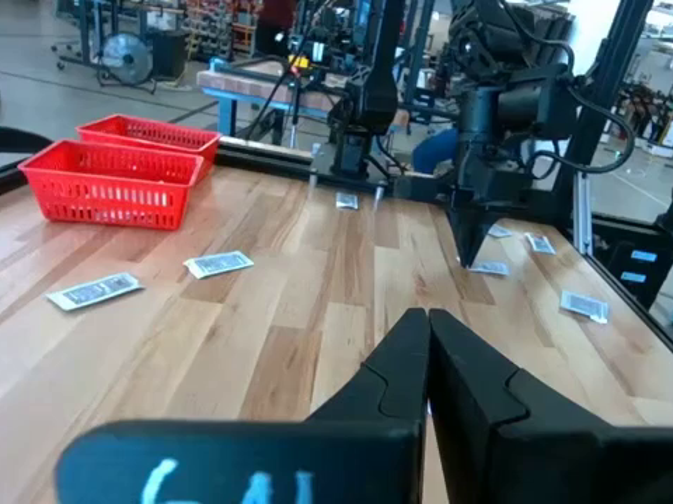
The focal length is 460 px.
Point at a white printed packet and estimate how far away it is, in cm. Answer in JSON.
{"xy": [576, 303], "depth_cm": 54.5}
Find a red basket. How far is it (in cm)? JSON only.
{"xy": [105, 184], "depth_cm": 45.1}
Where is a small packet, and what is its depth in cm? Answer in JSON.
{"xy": [90, 293], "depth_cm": 37.1}
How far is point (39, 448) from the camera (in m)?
0.245
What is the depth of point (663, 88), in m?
3.474
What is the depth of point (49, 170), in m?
0.432
